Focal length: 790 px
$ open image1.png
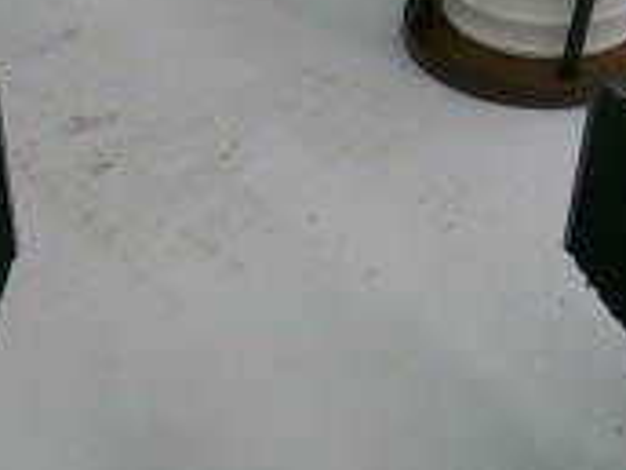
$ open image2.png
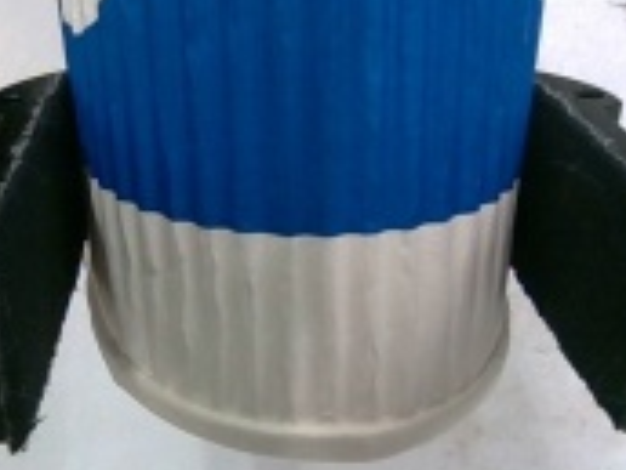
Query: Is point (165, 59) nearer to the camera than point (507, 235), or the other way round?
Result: Point (165, 59)
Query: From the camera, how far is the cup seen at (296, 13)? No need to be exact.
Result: 73 mm
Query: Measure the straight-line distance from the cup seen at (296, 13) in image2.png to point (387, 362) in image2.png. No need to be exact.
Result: 40 mm
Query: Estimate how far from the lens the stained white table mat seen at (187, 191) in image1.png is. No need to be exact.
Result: 279 mm
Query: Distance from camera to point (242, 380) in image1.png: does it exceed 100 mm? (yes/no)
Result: Yes
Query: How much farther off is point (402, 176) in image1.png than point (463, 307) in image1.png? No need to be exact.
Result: 42 mm
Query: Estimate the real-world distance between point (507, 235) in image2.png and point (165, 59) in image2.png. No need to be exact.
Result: 47 mm
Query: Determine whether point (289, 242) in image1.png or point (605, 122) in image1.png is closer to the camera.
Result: Point (605, 122) in image1.png
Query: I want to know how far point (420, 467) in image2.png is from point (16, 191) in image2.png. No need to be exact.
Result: 157 mm
